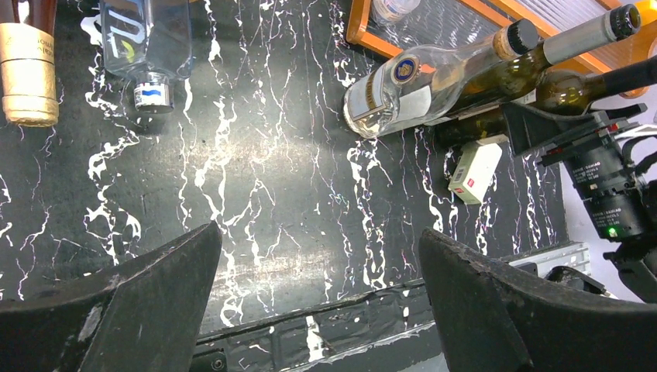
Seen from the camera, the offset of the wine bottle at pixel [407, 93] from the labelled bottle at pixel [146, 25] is 25.0 cm to the right, 3.5 cm down and 8.8 cm forward.
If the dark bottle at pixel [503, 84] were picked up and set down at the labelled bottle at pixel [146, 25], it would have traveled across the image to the left.
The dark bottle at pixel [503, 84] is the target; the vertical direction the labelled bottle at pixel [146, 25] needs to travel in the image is down.
